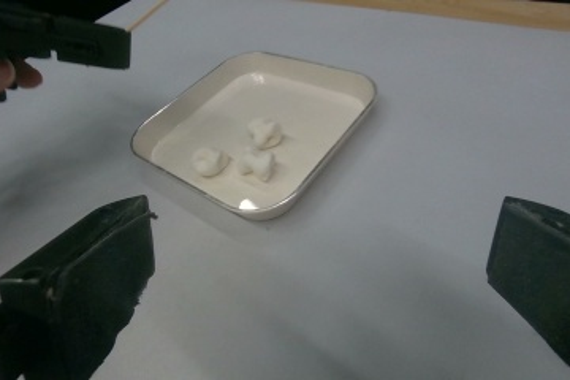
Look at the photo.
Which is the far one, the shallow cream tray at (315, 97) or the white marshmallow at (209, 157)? The shallow cream tray
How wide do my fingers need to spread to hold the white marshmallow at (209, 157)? 0.9 in
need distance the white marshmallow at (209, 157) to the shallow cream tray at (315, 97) 4.1 in
